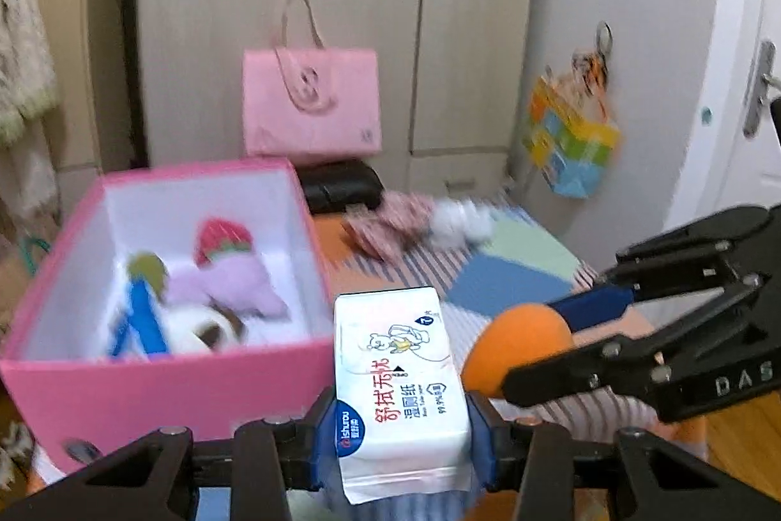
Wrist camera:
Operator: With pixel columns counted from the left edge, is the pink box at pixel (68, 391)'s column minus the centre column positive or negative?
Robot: negative
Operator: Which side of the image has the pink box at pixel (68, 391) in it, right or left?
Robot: left
